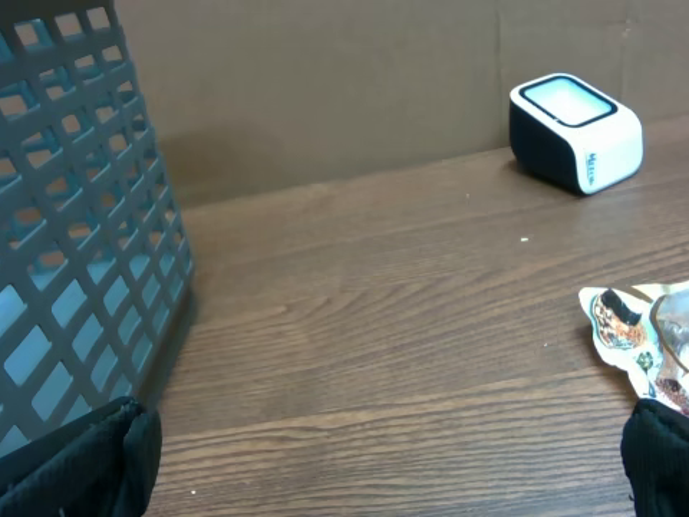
<question>Depth reading at pixel (648, 121)? Answer in cm.</question>
<answer>55.8 cm or so.</answer>
<question>Where along the depth axis is pixel (170, 216), counting from the camera? Answer in cm.</question>
<answer>It's 38.7 cm away.</answer>
<question>Pixel (132, 157) or pixel (69, 158), which one's closer?</question>
<answer>Should be pixel (69, 158).</answer>
